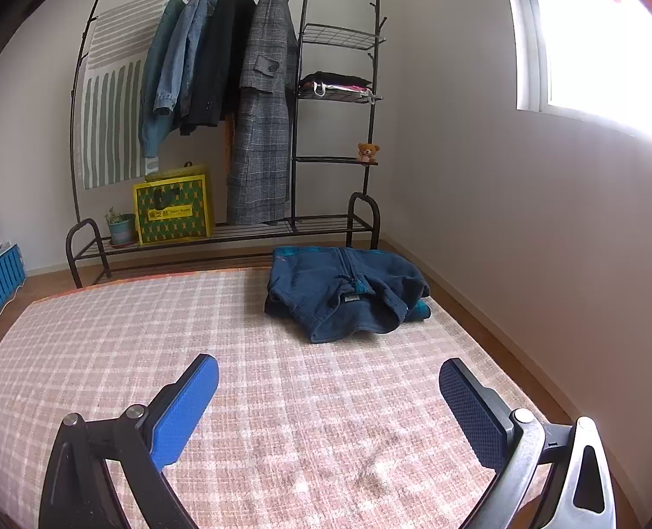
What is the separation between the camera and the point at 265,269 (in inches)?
25.03

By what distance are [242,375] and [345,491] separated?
205 millimetres

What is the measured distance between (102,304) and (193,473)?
0.465 meters

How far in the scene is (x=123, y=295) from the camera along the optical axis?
19.24 inches

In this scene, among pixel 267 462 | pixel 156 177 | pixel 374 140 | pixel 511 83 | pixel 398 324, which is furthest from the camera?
pixel 374 140

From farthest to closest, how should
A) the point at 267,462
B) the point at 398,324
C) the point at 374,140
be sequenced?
the point at 374,140 > the point at 398,324 > the point at 267,462

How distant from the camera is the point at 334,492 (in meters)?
0.194

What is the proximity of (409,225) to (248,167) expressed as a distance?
97.0cm

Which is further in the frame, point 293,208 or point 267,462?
point 293,208

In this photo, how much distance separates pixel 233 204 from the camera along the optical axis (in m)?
0.878

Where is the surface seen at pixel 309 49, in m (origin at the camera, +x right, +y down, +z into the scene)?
(-0.089, -1.160, 1.096)

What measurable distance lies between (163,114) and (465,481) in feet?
3.540

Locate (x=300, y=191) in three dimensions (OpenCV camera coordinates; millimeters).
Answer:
(-142, -407, 1450)

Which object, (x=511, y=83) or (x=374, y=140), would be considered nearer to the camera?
(x=511, y=83)

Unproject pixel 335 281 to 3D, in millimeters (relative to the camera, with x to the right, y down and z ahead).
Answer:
(16, 30, 468)

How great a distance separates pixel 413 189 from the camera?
138.1 cm

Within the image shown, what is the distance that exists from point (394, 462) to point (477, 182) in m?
1.040

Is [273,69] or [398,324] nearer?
[398,324]

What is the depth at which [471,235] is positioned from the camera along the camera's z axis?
3.316 ft

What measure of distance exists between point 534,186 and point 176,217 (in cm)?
129.7

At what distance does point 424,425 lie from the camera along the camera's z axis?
0.894 ft

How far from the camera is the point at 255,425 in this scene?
26.3 centimetres

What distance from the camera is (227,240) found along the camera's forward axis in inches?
40.30
